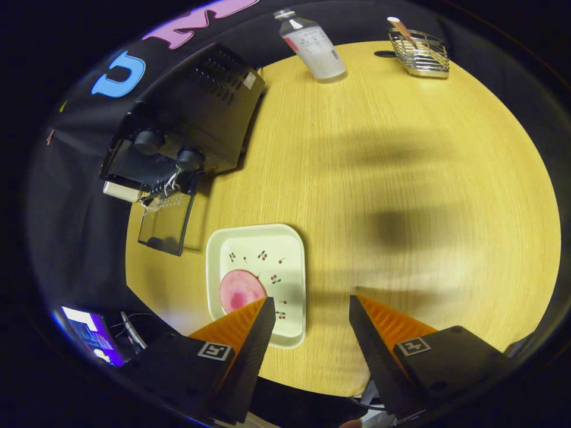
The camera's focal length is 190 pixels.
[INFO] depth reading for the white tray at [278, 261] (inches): 8.1
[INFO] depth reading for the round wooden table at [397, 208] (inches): 6.1
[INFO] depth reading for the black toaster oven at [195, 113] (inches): 7.5
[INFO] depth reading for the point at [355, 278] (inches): 6.3
